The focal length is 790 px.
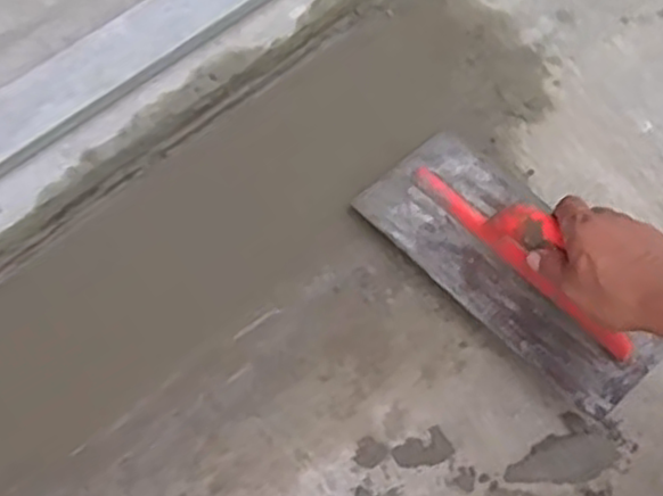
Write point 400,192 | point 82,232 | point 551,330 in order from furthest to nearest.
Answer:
point 82,232 > point 400,192 > point 551,330

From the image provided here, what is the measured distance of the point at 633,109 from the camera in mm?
778

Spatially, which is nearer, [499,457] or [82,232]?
[499,457]

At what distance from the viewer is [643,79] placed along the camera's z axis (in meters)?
0.79

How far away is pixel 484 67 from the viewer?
79.0 centimetres

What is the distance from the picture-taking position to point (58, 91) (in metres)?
0.65

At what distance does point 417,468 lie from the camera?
0.63 meters

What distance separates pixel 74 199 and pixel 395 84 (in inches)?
12.72

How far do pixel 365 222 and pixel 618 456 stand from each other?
0.29m

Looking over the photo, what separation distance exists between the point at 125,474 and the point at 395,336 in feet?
0.81

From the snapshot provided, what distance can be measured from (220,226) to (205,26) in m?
0.19

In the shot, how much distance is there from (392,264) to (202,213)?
0.20 meters

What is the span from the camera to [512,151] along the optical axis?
0.75 m

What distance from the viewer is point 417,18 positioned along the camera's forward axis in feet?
2.71

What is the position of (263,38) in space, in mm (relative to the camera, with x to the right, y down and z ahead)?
(-63, -197, 747)

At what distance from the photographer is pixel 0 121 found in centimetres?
63.5

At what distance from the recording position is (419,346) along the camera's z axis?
2.204ft

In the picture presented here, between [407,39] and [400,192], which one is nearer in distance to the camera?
[400,192]

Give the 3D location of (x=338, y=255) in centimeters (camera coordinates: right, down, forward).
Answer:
(0.7, 0.7, 70.0)

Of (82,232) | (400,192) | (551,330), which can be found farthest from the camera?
(82,232)

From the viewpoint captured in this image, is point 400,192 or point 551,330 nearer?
point 551,330

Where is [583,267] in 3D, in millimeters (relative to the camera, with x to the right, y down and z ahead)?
(169, 13, 525)

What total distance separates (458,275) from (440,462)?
0.15 metres
